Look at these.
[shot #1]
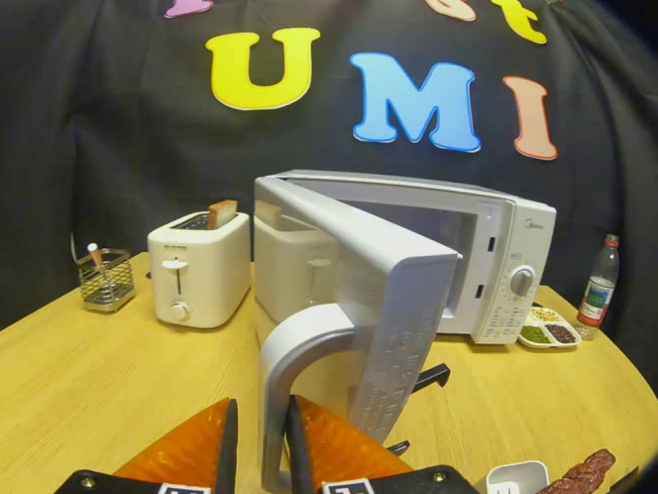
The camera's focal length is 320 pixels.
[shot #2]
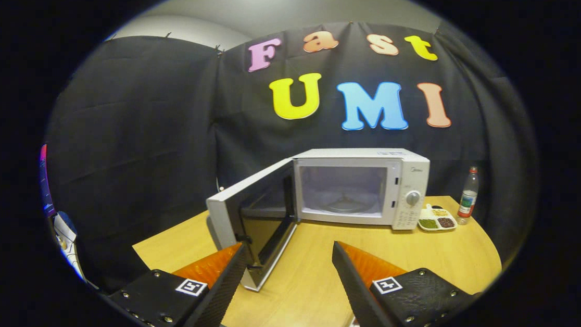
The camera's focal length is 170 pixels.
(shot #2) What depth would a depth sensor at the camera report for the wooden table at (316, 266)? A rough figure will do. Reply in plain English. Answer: The depth is 314 millimeters.
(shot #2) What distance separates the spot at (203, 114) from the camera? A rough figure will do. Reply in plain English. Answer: 988 millimeters or so.
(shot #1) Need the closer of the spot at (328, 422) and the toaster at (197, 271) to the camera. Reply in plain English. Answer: The spot at (328, 422).
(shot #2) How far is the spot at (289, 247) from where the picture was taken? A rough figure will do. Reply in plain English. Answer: Around 405 millimeters.
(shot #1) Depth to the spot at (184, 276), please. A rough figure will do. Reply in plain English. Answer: The camera is 419 millimeters from the spot at (184, 276).
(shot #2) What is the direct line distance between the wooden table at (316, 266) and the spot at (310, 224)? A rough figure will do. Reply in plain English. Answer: ~198 millimeters
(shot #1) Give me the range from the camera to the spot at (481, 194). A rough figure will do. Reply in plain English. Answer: It's about 379 millimeters away.
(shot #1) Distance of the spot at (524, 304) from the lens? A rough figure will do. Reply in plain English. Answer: Somewhere near 404 millimeters.
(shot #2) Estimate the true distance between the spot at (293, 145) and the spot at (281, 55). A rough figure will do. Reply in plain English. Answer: It comes to 704 millimeters.
